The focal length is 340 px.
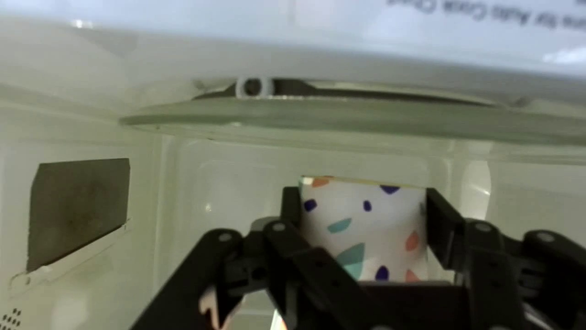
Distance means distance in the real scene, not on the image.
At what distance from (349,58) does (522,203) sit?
0.913ft

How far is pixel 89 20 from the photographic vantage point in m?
0.063

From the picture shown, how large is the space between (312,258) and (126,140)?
213mm

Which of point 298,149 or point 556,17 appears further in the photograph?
point 298,149

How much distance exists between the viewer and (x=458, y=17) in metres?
0.065

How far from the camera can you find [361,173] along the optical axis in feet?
1.208

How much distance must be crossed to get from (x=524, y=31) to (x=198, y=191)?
0.344m

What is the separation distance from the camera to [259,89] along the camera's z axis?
0.117 m

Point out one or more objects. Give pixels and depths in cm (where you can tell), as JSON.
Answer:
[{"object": "glass turntable", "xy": [320, 115]}, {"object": "cup", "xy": [366, 234], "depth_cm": 13.1}]

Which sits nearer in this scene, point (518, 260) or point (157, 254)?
point (518, 260)

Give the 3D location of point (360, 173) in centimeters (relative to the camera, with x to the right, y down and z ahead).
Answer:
(7.1, 0.9, 36.8)

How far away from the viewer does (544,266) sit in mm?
110

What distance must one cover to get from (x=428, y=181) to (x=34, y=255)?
34.0cm

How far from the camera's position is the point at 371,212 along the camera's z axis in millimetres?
132

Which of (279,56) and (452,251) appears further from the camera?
(452,251)

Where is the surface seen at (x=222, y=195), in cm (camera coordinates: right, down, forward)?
(-8.1, 3.3, 37.4)

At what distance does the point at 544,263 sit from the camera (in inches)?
4.32

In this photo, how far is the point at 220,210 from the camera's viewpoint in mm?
376
